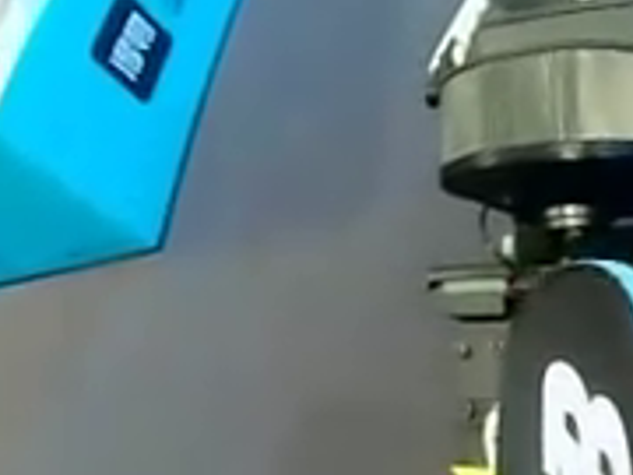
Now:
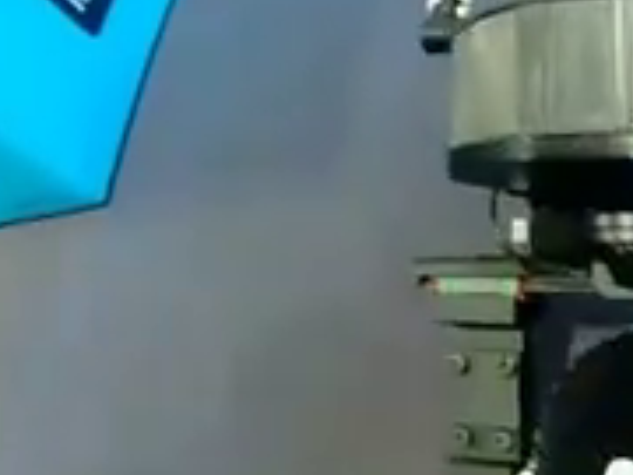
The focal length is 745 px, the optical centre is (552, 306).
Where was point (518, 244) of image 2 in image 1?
[507, 254]
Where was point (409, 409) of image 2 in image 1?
[427, 407]
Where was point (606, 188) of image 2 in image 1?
[550, 187]
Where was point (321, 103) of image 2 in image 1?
[347, 157]
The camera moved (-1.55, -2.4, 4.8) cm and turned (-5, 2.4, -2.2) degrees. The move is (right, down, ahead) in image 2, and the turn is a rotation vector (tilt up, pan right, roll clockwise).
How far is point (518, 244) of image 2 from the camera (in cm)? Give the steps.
Same point in image 1: (507, 254)
Lens distortion: small
Without the rotation = (507, 254) rotated by (5, -2.4, 2.2) degrees = (478, 185)
Shift in y = 185 − 244 = -59 px
Pixels from centre = 185 − 306 = -121 px
Depth = (focal length × move down − pixels from centre × move ahead) ÷ shift = (745 × (-2.4) − (-121) × 4.8) ÷ (-59) = (-1788 − (-580.8)) ÷ (-59) = -1207.2 ÷ (-59) = 20.5 cm
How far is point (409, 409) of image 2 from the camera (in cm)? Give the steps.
Same point in image 1: (427, 407)
Lens distortion: small
Without the rotation = (427, 407) rotated by (5, -2.4, 2.2) degrees = (393, 336)
Shift in y = 336 − 409 = -73 px
Pixels from centre = 336 − 306 = 30 px
Depth = (focal length × move down − pixels from centre × move ahead) ÷ shift = (745 × (-2.4) − 30 × 4.8) ÷ (-73) = (-1788 − 144) ÷ (-73) = -1932 ÷ (-73) = 26.5 cm
